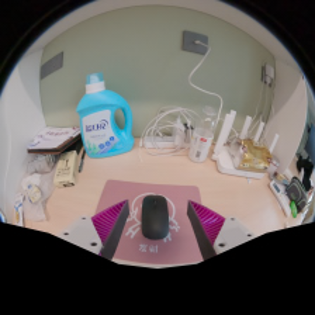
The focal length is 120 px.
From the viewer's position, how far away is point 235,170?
13.64 inches

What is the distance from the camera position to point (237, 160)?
13.41 inches

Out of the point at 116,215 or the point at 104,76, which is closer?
the point at 116,215

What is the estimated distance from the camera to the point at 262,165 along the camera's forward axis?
31.0 cm

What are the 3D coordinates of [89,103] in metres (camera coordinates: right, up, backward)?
(-0.188, 0.148, -0.276)

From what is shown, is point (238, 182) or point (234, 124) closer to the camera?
point (238, 182)

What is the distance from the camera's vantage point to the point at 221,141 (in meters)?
0.359

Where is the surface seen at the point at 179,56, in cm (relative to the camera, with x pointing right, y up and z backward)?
(7.1, 33.1, -29.9)

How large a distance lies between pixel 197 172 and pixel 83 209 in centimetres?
34.9

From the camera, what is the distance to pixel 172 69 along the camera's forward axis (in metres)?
0.332

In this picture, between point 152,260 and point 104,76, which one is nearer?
point 152,260

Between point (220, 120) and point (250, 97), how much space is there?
20.0cm

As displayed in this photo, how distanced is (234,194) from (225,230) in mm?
291

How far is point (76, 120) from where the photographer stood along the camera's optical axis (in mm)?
436

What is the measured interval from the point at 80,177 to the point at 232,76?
64.4 centimetres

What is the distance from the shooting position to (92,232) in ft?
0.243

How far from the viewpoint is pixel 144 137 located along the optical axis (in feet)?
1.550
